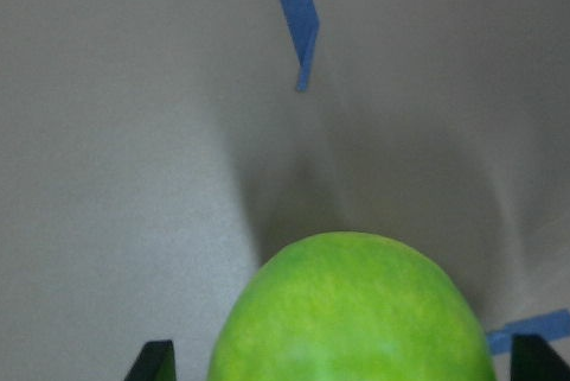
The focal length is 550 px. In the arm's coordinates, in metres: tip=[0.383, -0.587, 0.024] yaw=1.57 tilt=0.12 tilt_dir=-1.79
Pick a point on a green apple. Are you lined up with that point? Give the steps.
Green apple: pixel (350, 337)
Where the gripper would land: (339, 349)
Gap right in the image: about 0.005 m
Gap up in the image: about 0.018 m
Image right, in the arm's axes = (cos(yaw), sin(yaw)) = (cos(1.57), sin(1.57)) = (0.001, 1.000)
Image up, in the arm's axes = (-sin(yaw), cos(yaw)) = (-1.000, 0.001)
Move = gap right * image right + gap up * image up = 0.005 * (0.001, 1.000) + 0.018 * (-1.000, 0.001) = (-0.018, 0.005) m
Goal = tip + move = (0.383, -0.587) + (-0.018, 0.005) = (0.365, -0.582) m
Length of the move = sqrt((-0.018)^2 + 0.005^2) = 0.019 m
Lined up (within 0.02 m)? 0.019 < 0.02, so yes
